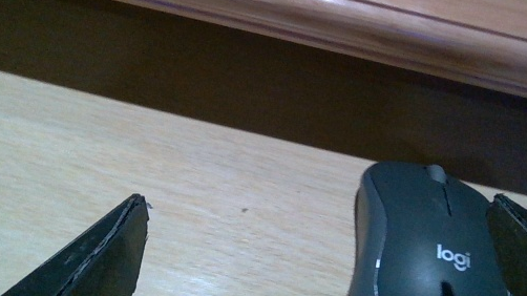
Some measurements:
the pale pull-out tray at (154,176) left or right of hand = left
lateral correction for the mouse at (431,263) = right
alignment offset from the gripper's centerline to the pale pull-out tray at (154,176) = left by 0.07 m, then down by 0.05 m
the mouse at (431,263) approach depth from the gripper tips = 0.02 m
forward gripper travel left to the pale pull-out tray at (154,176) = 0.08 m
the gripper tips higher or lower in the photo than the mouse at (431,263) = higher
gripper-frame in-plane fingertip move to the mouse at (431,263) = right by 0.04 m, then down by 0.04 m
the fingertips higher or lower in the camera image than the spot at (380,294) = higher
